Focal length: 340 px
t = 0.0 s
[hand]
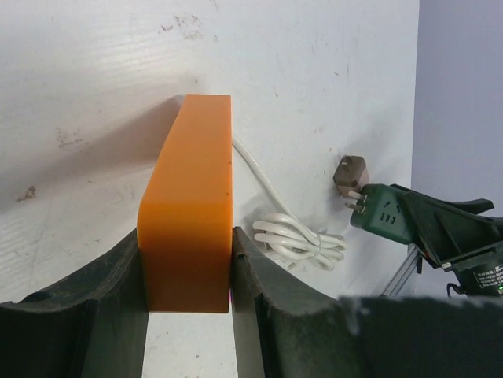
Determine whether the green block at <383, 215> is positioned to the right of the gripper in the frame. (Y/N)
Y
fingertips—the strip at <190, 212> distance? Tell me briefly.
Approximately 4.0 cm.
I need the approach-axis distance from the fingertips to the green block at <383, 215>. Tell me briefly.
14.3 cm forward.
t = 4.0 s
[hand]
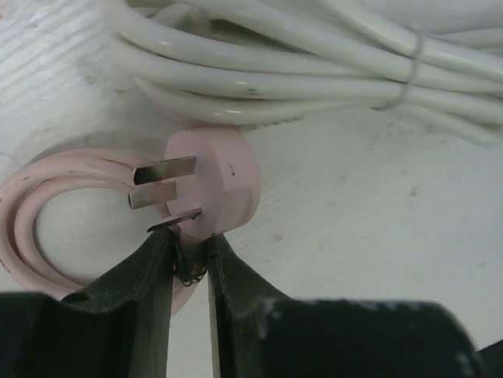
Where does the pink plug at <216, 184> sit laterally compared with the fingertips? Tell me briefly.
For the pink plug at <216, 184>: 1.0 cm to the right.
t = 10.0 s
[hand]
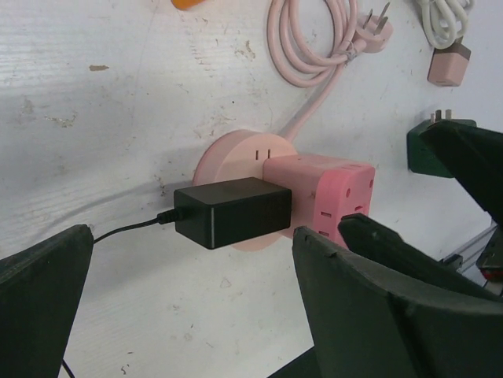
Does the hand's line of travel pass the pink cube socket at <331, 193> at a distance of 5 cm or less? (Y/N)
N
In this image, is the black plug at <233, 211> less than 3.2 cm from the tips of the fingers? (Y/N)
N
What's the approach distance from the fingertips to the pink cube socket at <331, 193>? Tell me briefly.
Approximately 5.6 cm.
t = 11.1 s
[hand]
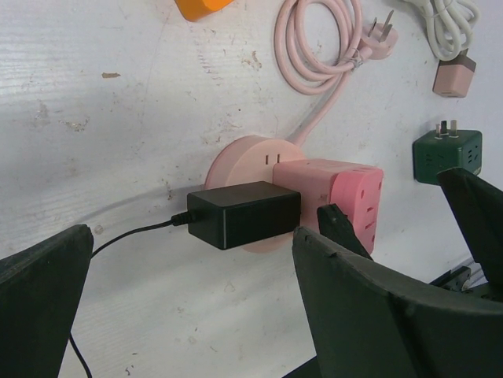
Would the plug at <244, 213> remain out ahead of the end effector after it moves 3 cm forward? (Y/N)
Y
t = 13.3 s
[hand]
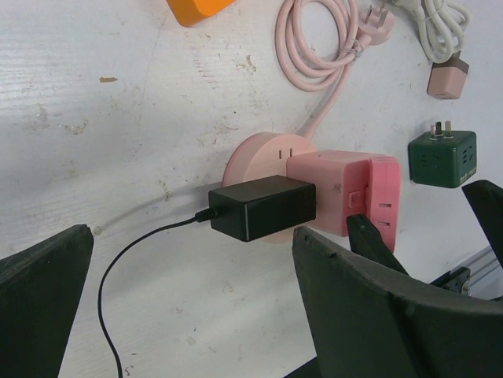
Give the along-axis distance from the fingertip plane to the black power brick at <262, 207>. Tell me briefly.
About 5.9 cm, forward only.
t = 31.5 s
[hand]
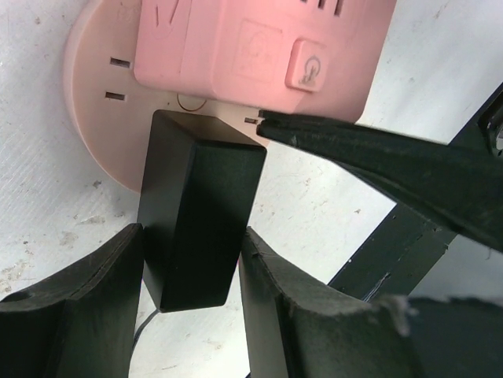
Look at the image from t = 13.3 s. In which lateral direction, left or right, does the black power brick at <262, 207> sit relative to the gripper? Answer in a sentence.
I'm going with right.
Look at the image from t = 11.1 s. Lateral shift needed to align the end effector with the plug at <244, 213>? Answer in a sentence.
It's 3.2 cm to the right.
